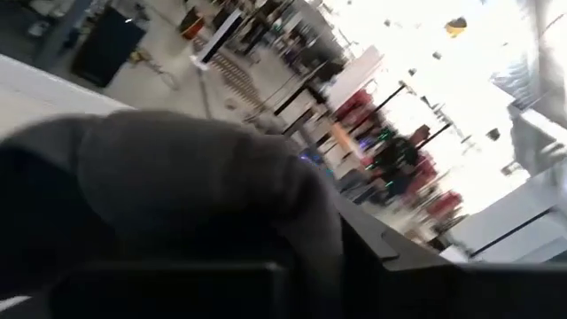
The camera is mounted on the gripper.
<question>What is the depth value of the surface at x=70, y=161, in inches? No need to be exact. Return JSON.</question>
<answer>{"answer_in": 4}</answer>
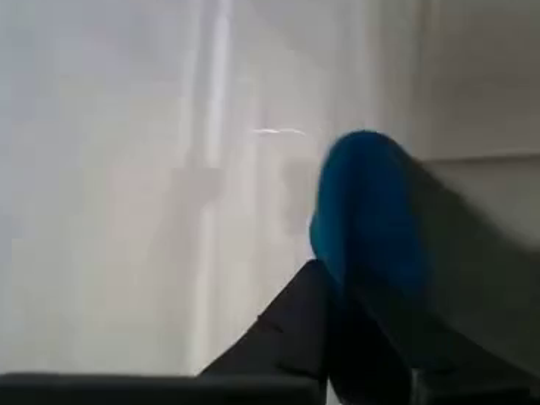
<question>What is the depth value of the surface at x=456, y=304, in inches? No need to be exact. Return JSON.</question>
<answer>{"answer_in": 6}</answer>
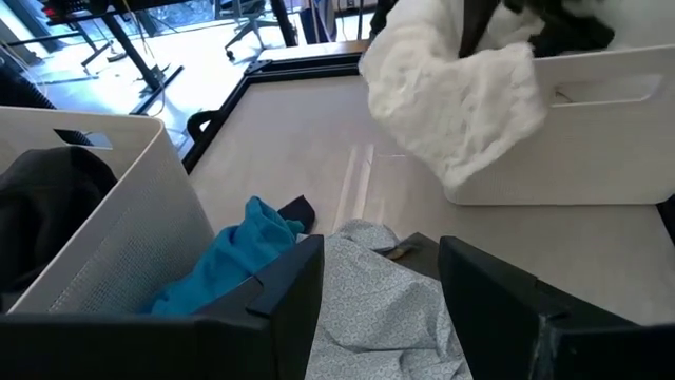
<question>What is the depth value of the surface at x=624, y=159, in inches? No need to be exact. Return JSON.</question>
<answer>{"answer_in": 14}</answer>
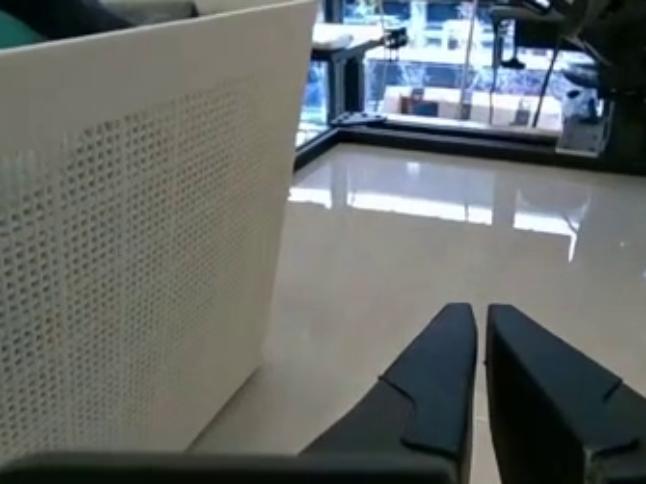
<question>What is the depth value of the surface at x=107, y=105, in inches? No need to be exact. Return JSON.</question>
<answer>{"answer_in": 8}</answer>
